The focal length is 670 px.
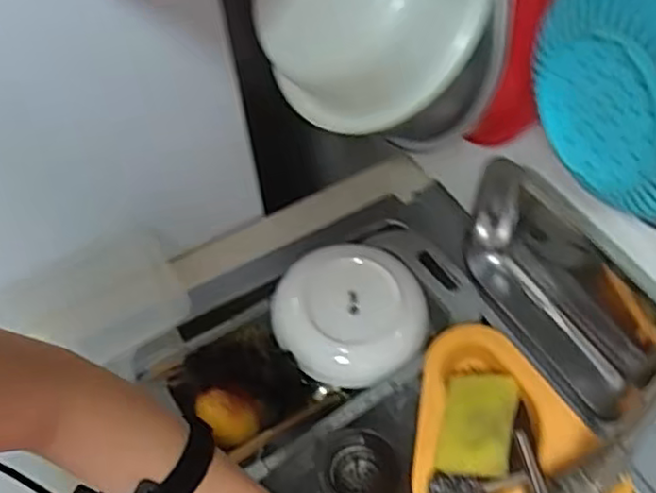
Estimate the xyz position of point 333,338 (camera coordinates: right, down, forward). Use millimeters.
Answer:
(8, 112, 791)

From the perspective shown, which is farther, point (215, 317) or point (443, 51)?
point (215, 317)

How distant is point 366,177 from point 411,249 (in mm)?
156

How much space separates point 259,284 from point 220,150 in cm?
18.6

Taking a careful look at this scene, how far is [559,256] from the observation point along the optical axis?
91.8 centimetres

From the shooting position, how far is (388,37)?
0.596 meters

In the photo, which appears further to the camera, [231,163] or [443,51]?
[231,163]

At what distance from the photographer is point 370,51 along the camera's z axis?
0.603 meters

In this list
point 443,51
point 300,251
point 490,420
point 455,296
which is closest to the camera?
point 443,51

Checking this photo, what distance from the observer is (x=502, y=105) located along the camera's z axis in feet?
2.323

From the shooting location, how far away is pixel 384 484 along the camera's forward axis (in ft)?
3.147

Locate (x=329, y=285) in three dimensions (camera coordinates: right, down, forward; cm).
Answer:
(0.4, 5.1, 82.2)

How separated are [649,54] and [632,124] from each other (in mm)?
53

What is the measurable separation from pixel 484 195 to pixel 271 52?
294 millimetres

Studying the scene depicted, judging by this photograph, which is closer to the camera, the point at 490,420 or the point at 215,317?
the point at 490,420

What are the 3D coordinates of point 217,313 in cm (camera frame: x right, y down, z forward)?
(-13.8, 8.7, 84.6)

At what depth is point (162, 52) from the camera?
0.768 metres

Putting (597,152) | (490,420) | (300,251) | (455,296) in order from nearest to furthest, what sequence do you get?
1. (597,152)
2. (490,420)
3. (455,296)
4. (300,251)

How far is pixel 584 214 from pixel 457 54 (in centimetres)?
21.6

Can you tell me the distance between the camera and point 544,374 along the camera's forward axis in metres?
0.756

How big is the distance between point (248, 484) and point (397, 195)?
1.962ft

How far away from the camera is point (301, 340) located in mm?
807

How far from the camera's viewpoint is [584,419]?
2.375ft
